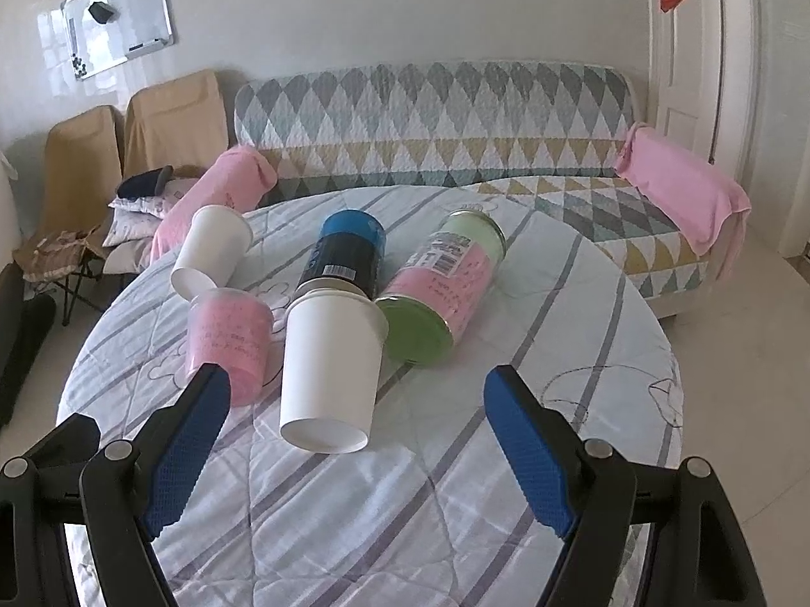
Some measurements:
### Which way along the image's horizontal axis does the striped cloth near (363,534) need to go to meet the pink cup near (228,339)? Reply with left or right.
Left

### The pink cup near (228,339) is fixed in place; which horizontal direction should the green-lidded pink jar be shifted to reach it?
Left

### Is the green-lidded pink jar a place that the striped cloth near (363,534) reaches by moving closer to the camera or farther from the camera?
Farther

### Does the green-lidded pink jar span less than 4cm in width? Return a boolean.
False

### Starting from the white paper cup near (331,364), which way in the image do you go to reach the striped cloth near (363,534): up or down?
Down

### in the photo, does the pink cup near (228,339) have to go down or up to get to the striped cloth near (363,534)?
Down

